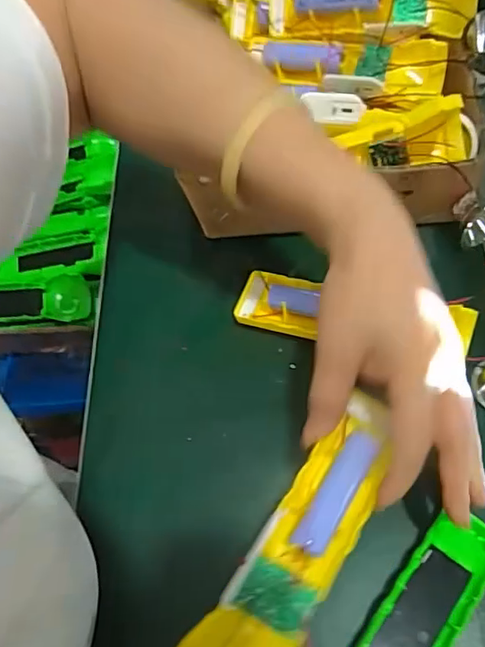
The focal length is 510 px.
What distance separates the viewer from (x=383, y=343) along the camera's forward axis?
226 mm

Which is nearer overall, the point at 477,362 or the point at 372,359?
the point at 372,359

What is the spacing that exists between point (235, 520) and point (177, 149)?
21.3 centimetres

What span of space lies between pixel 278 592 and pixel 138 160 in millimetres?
358

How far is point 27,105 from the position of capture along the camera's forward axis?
0.266 meters

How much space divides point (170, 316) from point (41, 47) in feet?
0.568

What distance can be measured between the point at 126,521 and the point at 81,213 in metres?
0.430

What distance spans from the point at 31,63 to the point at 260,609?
0.863 feet

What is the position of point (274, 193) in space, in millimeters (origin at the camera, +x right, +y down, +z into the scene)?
(19, -59, 262)

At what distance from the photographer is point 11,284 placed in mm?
604

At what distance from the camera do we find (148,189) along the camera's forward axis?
45.2 centimetres

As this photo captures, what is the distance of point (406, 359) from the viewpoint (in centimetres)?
22.3

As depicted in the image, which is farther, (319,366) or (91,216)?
(91,216)

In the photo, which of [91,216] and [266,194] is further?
[91,216]

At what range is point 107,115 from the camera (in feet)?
1.033

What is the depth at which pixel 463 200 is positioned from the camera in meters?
0.379

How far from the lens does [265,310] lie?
0.373m

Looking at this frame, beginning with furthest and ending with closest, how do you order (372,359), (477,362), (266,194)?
1. (477,362)
2. (266,194)
3. (372,359)

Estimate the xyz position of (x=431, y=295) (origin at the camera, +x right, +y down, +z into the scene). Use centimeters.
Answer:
(9.0, -1.1, 23.2)

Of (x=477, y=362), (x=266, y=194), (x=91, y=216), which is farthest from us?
(x=91, y=216)

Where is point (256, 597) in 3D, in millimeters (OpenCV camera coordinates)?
(7, 128, 216)

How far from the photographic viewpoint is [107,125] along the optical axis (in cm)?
32.1

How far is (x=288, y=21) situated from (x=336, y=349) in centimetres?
33.0
